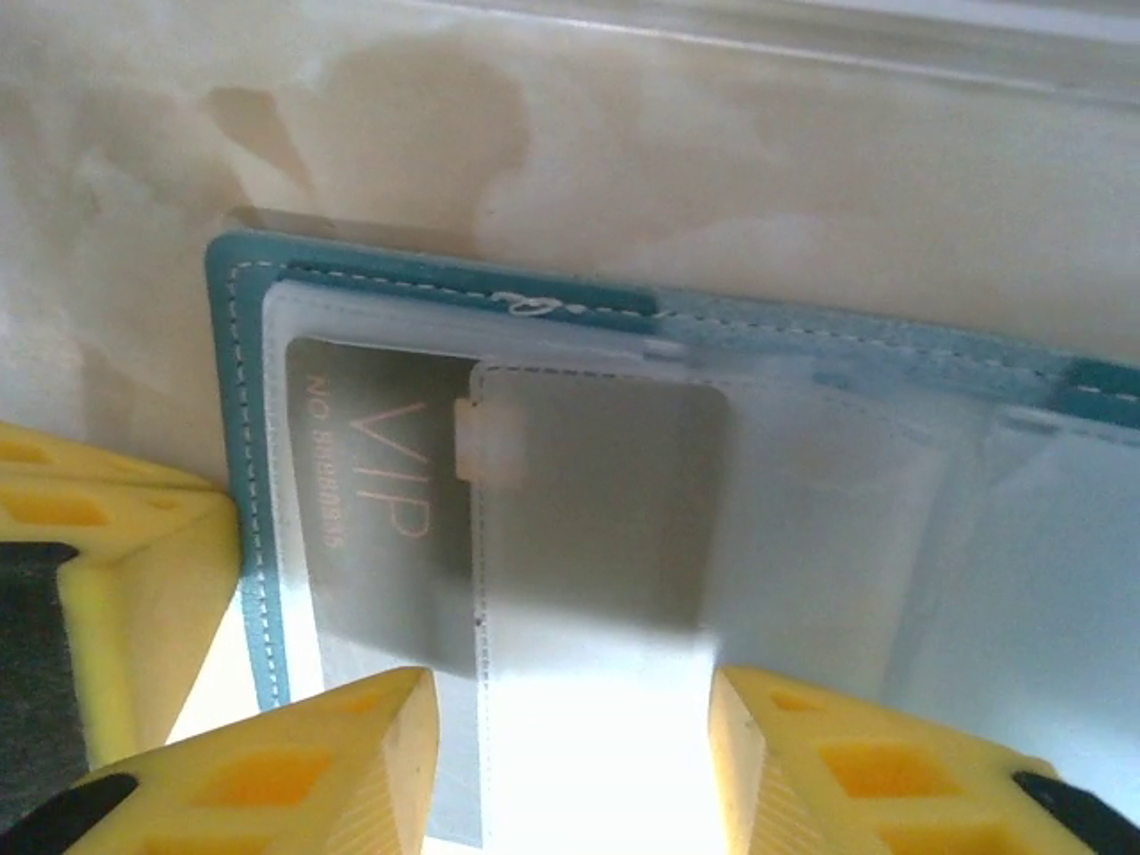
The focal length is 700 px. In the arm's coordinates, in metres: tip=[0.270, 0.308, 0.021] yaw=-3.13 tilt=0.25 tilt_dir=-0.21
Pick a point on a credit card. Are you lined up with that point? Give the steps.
Credit card: at (383, 481)
Going straight down, the gripper lands at: (582, 677)
Error right in the image: about -0.027 m
Error up in the image: about 0.027 m
Image right, in the arm's axes = (cos(yaw), sin(yaw)) = (cos(-3.13), sin(-3.13)) = (-1.000, -0.012)
Image up, in the arm's axes = (-sin(yaw), cos(yaw)) = (0.012, -1.000)
Move = error right * image right + error up * image up = -0.027 * (-1.000, -0.012) + 0.027 * (0.012, -1.000) = (0.027, -0.027) m
Target = tip + move = (0.270, 0.308) + (0.027, -0.027) = (0.297, 0.281) m
Distance to move = sqrt(0.027^2 + (-0.027)^2) = 0.038 m
Lined up (within 0.02 m)? 0.038 >= 0.02, so no
